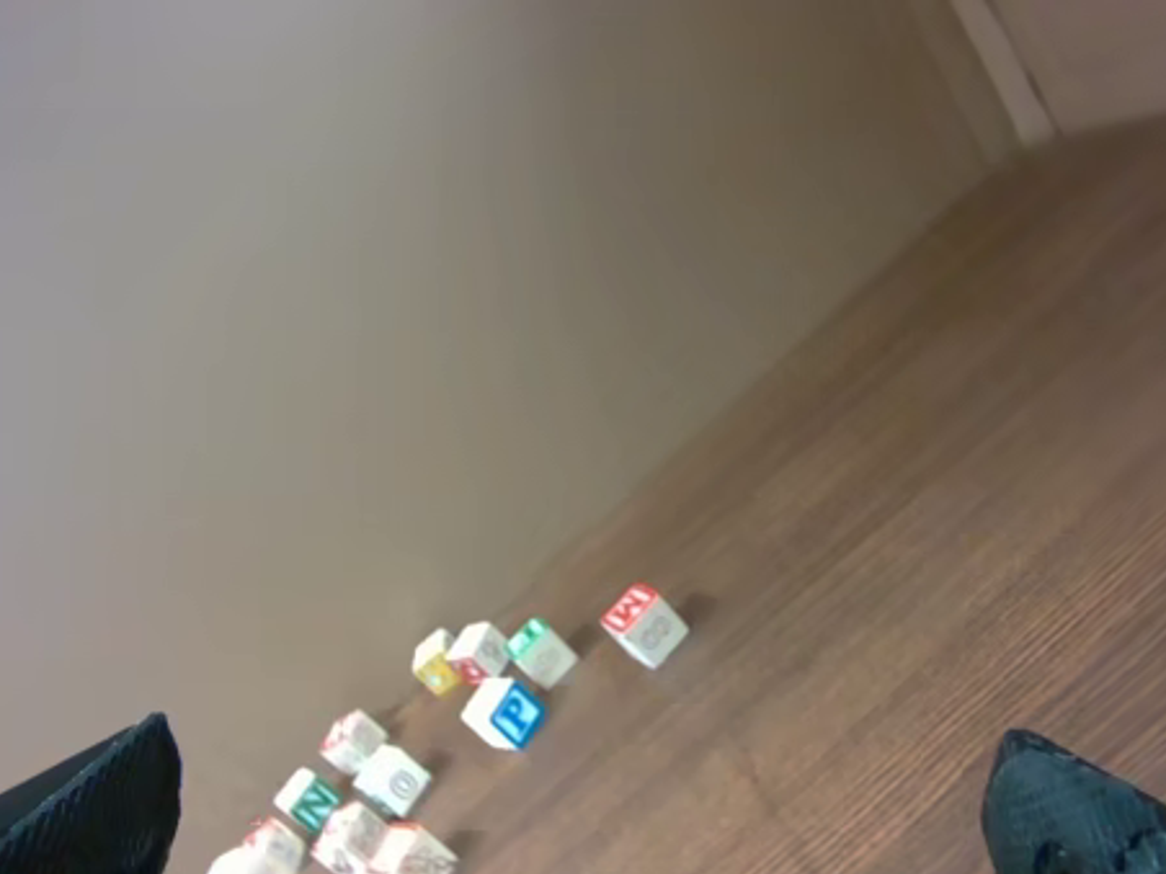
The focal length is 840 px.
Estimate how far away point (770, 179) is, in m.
0.63
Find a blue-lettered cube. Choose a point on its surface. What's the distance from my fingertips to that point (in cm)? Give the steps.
Where the fingertips would meet: at (580, 769), depth: about 9.5 cm
Blue-lettered cube: at (501, 712), depth: about 48.8 cm
Ahead = object depth - fingertip depth = 48.8 - 9.5 = 39.3 cm
Right of the fingertips: about -4.7 cm
Down from the fingertips: about 11.2 cm
Total distance = sqrt(ahead^2 + right^2 + down^2) = sqrt(39.3^2 + (-4.7)^2 + 11.2^2) = 41.1 cm
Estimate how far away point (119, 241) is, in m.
0.52
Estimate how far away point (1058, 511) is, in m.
0.35
